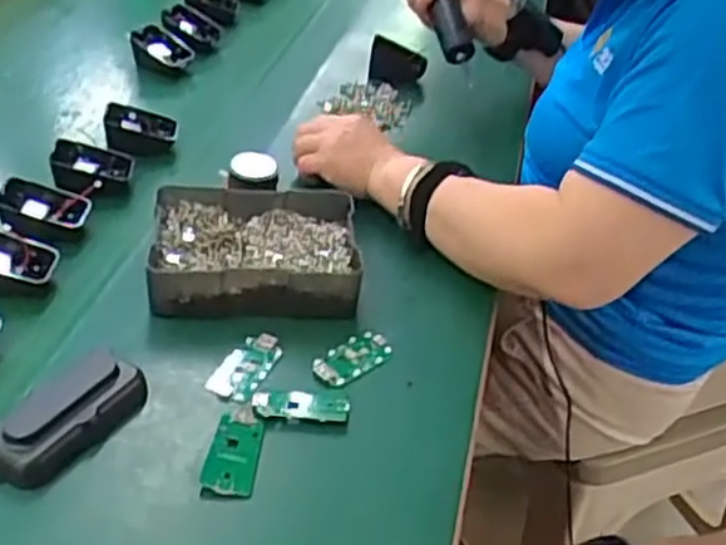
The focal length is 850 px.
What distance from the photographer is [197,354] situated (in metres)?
0.636

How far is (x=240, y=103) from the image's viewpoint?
1096 millimetres

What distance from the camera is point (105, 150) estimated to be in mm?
813

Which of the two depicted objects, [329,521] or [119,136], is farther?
[119,136]

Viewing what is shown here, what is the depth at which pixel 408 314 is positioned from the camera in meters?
0.678

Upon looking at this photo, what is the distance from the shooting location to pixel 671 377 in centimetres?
83.4

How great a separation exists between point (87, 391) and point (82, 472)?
54 millimetres

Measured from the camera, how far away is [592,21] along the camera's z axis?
2.552ft

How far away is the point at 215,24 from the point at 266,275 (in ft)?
1.847

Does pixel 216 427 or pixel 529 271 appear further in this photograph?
pixel 529 271

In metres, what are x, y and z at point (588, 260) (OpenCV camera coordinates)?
(0.172, -0.009, 0.645)

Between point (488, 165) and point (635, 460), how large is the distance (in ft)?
1.232

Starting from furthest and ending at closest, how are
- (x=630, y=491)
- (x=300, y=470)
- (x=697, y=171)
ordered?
(x=630, y=491), (x=697, y=171), (x=300, y=470)

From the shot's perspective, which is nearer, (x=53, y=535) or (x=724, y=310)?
(x=53, y=535)

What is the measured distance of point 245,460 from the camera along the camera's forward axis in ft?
1.799

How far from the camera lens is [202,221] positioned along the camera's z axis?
0.718 meters

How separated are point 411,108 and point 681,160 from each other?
0.426 meters

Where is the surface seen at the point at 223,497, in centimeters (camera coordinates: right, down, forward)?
(-8.6, 13.9, 52.8)

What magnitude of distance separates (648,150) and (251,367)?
0.326 m

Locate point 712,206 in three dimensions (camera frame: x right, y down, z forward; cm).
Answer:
(25.8, -4.9, 62.0)

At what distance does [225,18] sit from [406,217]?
518mm

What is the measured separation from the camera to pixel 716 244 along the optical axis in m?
0.704

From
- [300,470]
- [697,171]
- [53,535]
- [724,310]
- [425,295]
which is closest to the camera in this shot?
[53,535]
